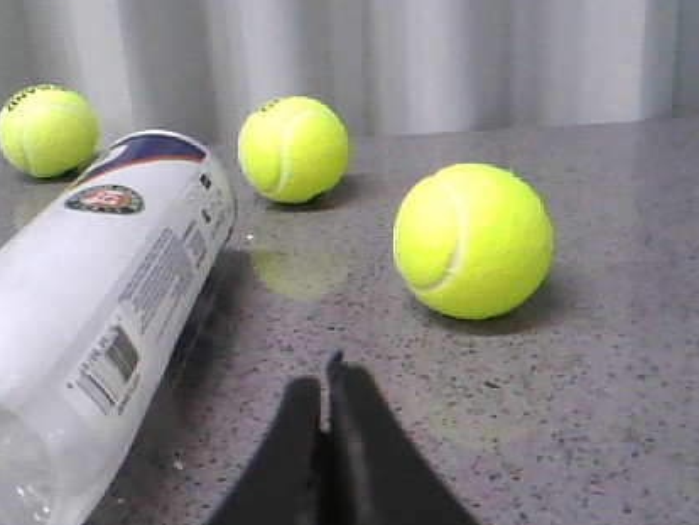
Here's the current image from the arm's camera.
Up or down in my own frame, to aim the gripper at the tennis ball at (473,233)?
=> down
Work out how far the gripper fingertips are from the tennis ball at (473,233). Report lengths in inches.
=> 9 in
